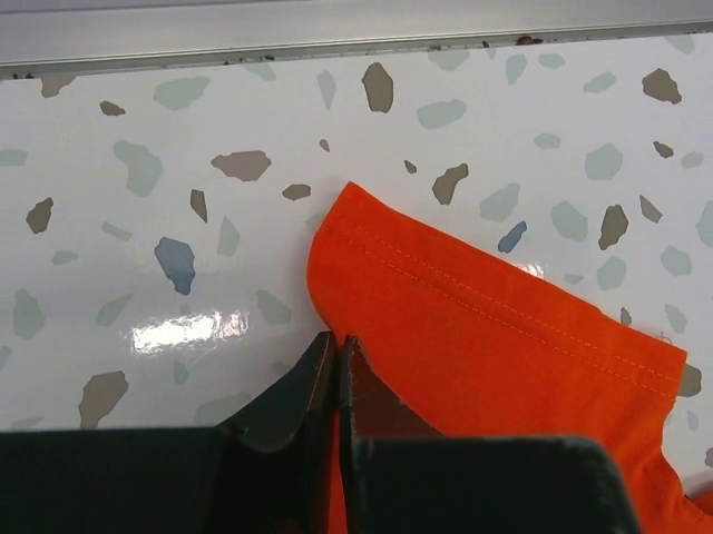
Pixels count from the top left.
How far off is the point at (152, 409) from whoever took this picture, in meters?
0.152 meters
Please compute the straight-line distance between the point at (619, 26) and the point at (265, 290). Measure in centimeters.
19.5 centimeters
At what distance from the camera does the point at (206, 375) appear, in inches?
6.1 inches
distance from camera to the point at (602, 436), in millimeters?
170 millimeters
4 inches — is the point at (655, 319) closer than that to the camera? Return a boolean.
false
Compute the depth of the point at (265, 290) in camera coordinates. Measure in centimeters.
16.0 centimeters
